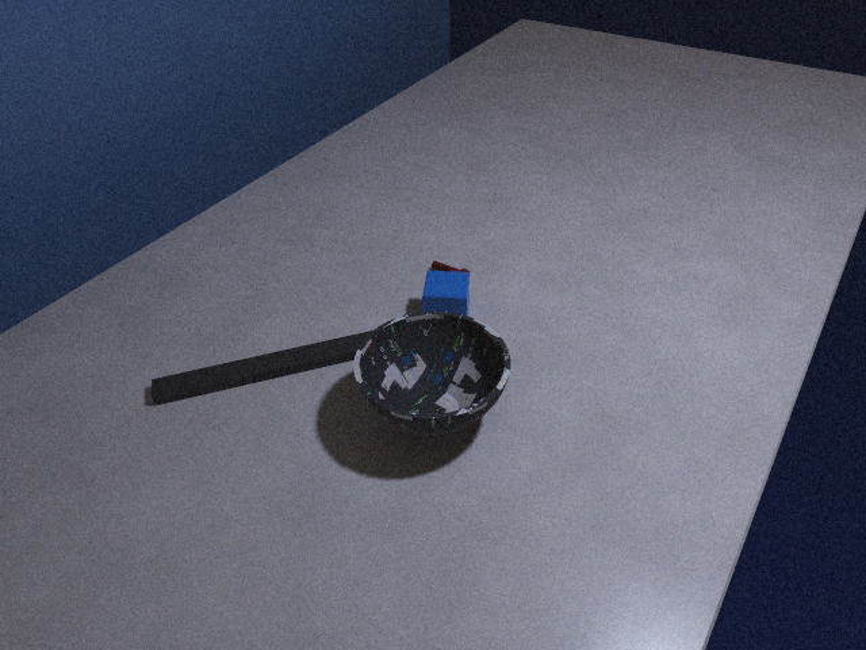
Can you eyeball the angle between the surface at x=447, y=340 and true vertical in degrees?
29

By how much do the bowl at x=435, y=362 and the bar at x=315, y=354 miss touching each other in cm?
3.7

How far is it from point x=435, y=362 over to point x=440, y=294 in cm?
6.9

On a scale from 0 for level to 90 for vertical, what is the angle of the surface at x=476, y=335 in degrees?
75

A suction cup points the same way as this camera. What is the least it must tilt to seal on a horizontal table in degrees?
50

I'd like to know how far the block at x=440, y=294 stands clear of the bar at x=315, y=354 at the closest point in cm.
2.7

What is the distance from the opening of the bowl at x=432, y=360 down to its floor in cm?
5.3

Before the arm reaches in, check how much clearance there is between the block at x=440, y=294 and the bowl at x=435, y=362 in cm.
4.4

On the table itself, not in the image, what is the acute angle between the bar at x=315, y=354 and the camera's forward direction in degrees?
74

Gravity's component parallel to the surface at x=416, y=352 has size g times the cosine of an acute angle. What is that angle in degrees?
36

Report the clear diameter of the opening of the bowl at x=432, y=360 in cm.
11.1

